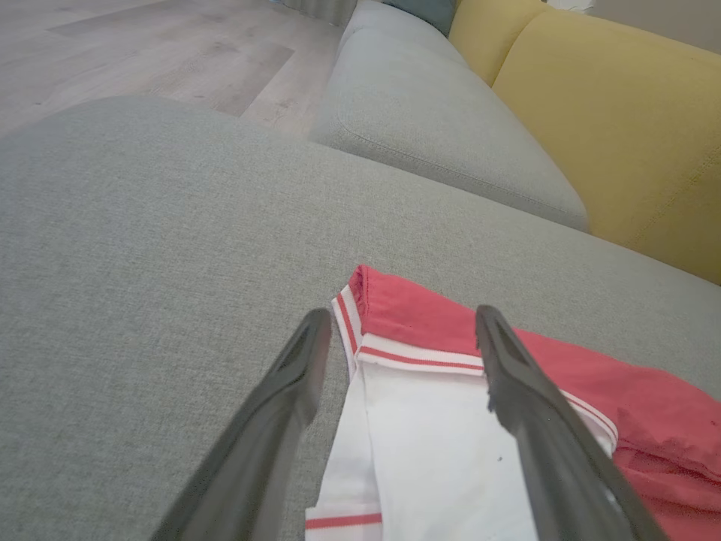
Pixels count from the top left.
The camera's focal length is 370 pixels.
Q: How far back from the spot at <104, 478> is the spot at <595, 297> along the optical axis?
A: 189mm
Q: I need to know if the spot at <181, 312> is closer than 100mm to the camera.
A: no
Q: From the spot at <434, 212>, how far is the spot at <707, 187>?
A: 559mm
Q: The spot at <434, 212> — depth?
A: 376mm
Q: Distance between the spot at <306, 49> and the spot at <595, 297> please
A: 2406mm
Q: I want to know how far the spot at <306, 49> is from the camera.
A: 2262mm
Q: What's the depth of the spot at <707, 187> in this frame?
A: 562mm
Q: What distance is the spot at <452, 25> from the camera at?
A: 2362mm
